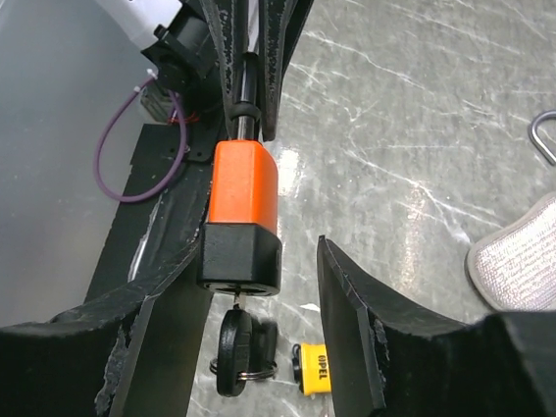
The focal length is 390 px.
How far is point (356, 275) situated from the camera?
0.105 metres

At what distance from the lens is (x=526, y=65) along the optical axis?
48.6cm

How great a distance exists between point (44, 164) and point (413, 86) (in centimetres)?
52.5

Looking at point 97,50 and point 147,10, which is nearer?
point 147,10

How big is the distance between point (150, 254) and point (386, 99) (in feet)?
1.184

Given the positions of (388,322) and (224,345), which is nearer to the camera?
(388,322)

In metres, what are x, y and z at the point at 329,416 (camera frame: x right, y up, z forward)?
(0.052, -0.209, 0.390)

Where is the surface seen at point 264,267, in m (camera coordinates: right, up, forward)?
(-0.004, -0.016, 0.104)

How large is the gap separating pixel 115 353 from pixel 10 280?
54.2 cm

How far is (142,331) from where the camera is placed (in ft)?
0.252

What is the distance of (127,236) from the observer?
1.601ft

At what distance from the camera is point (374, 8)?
555mm

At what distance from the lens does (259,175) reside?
110 mm

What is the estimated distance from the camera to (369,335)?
0.066 meters

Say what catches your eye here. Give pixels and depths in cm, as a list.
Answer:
- loose silver shackle (535,133): 45.1 cm
- black-headed key (233,352): 10.2 cm

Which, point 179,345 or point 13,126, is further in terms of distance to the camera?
point 13,126

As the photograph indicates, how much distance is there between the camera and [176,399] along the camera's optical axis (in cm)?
10.2

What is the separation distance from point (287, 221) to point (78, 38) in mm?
480
